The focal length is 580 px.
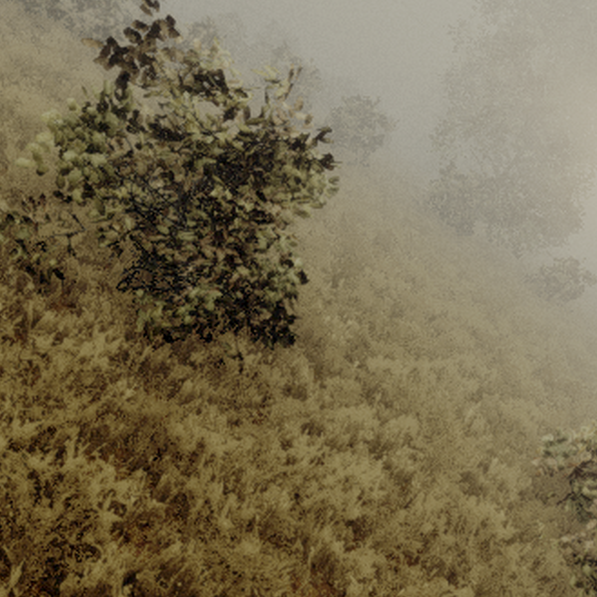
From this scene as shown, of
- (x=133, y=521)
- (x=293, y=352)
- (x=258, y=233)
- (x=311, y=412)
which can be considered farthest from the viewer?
(x=293, y=352)

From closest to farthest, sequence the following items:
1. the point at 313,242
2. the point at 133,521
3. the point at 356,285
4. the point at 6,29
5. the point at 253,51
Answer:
the point at 133,521 → the point at 356,285 → the point at 313,242 → the point at 6,29 → the point at 253,51

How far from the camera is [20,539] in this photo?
11.0ft

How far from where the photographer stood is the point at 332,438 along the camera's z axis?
6.05 m

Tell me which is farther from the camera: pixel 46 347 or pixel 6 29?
pixel 6 29

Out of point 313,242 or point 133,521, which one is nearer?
point 133,521

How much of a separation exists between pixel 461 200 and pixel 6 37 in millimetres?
16780

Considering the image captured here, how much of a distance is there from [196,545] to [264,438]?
4.85ft

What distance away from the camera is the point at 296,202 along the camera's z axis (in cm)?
566

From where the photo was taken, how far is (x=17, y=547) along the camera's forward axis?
3.44 m

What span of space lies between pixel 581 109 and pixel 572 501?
25757 millimetres

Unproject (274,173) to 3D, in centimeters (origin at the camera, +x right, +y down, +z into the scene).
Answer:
(-17, -114, 566)

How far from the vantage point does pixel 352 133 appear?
82.1 ft

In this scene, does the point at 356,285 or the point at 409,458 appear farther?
the point at 356,285

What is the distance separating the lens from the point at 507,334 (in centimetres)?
1454

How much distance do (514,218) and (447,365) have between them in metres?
18.1

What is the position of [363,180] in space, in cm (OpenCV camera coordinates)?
(267, -445, 2280)

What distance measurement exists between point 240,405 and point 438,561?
246 centimetres

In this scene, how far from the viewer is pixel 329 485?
16.0ft

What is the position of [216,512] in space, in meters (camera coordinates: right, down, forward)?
(-0.55, 1.51, 4.10)

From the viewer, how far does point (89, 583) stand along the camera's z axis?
131 inches

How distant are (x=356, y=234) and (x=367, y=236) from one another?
114cm
